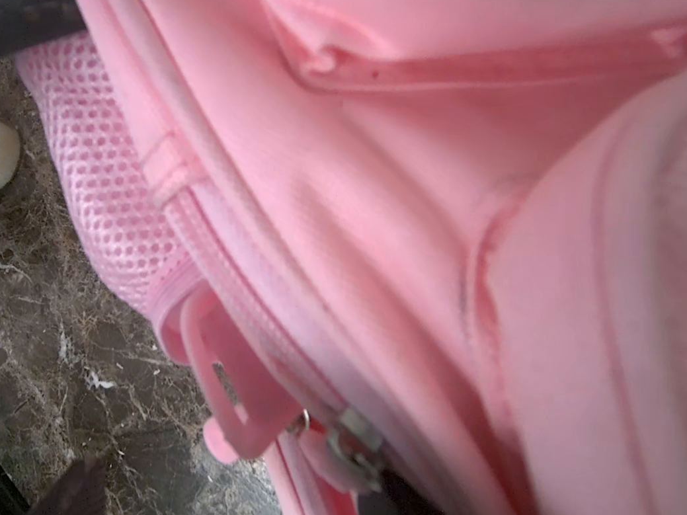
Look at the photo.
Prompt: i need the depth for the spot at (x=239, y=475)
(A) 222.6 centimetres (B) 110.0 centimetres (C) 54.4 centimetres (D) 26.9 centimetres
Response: (D) 26.9 centimetres

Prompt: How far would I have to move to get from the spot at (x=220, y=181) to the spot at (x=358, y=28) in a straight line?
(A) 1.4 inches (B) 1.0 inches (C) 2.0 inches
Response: (A) 1.4 inches

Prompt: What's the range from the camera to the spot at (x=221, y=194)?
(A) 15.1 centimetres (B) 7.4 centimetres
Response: (B) 7.4 centimetres

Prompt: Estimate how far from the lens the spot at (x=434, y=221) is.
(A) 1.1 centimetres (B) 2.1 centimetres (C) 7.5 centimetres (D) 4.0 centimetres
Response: (C) 7.5 centimetres

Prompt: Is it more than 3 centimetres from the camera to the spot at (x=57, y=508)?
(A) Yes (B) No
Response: (A) Yes

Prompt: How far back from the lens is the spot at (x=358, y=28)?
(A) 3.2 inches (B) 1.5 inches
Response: (A) 3.2 inches

